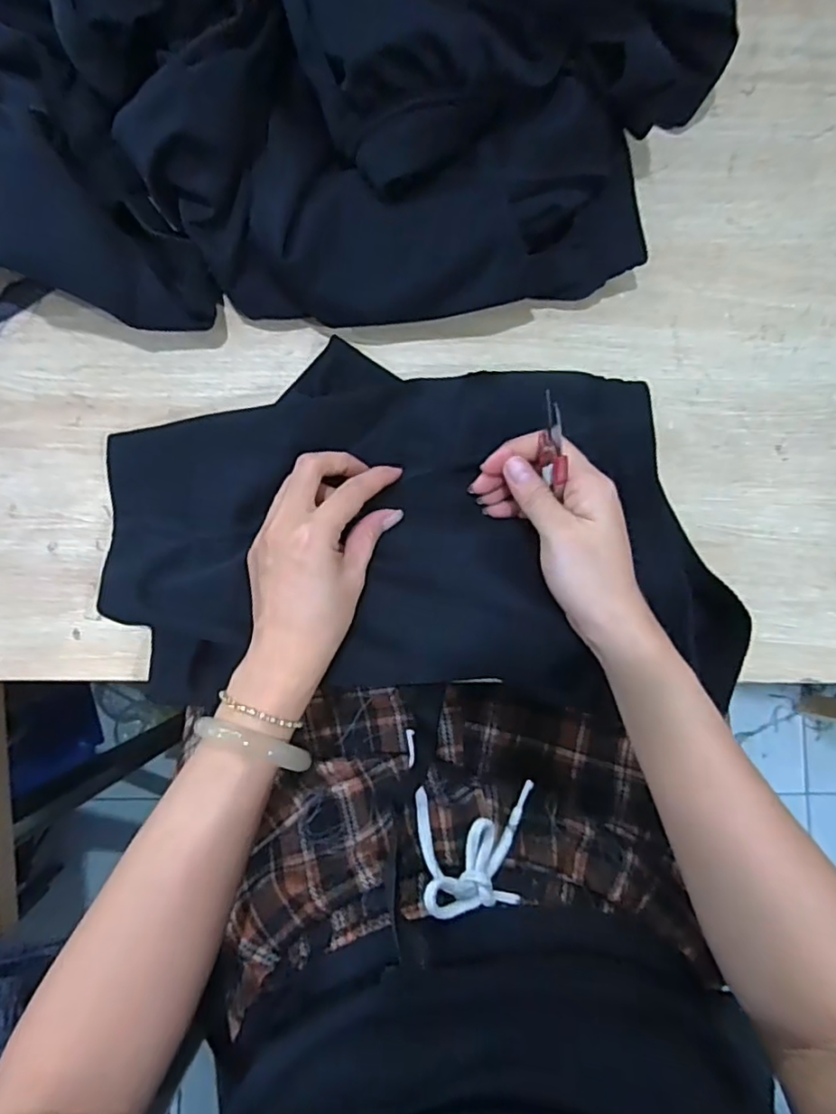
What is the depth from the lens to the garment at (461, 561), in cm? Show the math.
Edges: (97, 607), (748, 611)
Real size across the line of sight: about 42.5 cm
Size in the image = sqrt((748 - 97)^2 + (611 - 607)^2) = 651 px
Focal length: about 600 px
Depth = focal length * real size / size in the image = 600 * 42.5 / 651 = 39.2 cm
